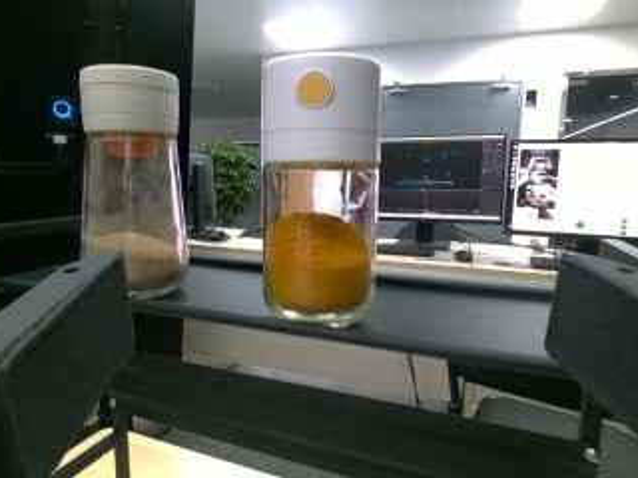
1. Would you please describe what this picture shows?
Two white-capped glass jars of powder, one yellow-orange and one brownish, stand on a dark surface between gripper fingers, with computer monitors and a green plant behind them.
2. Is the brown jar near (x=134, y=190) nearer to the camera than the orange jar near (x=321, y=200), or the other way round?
Of the orange jar near (x=321, y=200) and the brown jar near (x=134, y=190), the camera is closer to the orange jar.
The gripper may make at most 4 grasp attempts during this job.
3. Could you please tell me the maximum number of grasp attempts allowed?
4 grasp attempts.
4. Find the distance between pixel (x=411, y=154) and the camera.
The range from the camera to pixel (x=411, y=154) is 72.0 inches.
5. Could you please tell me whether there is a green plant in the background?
Yes, there is a leafy green plant in the background.
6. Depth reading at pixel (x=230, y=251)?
Pixel (x=230, y=251) has a depth from the camera of 68.5 inches.
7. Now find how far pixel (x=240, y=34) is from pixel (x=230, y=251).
Measured point to point, pixel (x=230, y=251) and pixel (x=240, y=34) are 117.2 inches apart.
